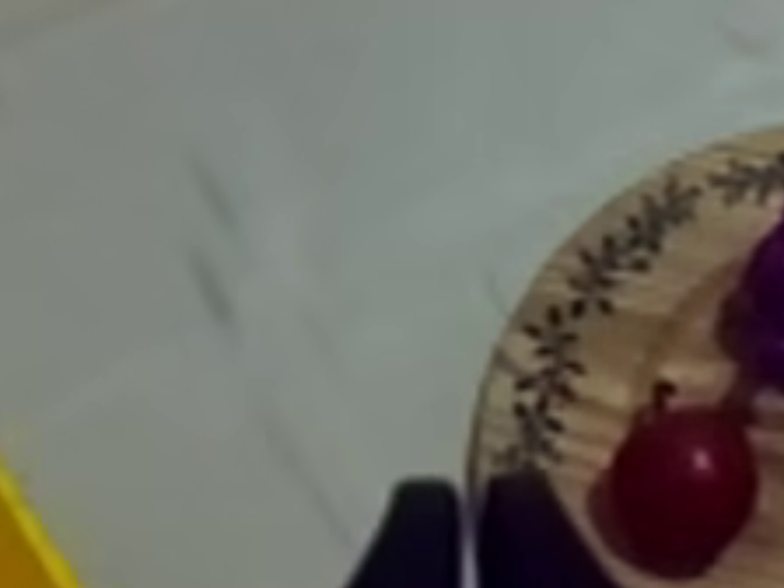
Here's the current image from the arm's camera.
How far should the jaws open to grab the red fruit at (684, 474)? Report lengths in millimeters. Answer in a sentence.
The span of the red fruit at (684, 474) from edge to edge is 49 millimeters.
